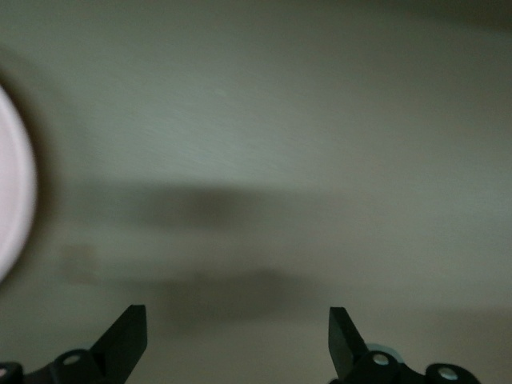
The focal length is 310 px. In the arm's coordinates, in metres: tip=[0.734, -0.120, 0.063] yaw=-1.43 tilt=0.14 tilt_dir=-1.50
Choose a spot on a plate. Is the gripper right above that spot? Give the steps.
Plate: at (13, 185)
Going straight down, the gripper lands at: (231, 269)
Gap right in the image: about -0.136 m
Gap up in the image: about 0.068 m
Image right, in the arm's axes = (cos(yaw), sin(yaw)) = (cos(-1.43), sin(-1.43)) = (0.140, -0.990)
Image up, in the arm's axes = (-sin(yaw), cos(yaw)) = (0.990, 0.140)
Move = gap right * image right + gap up * image up = -0.136 * (0.140, -0.990) + 0.068 * (0.990, 0.140) = (0.048, 0.144) m
Target = tip + move = (0.734, -0.120) + (0.048, 0.144) = (0.782, 0.024) m
Length of the move = sqrt(0.048^2 + 0.144^2) = 0.152 m
Lined up (within 0.02 m)? 0.152 >= 0.02, so no
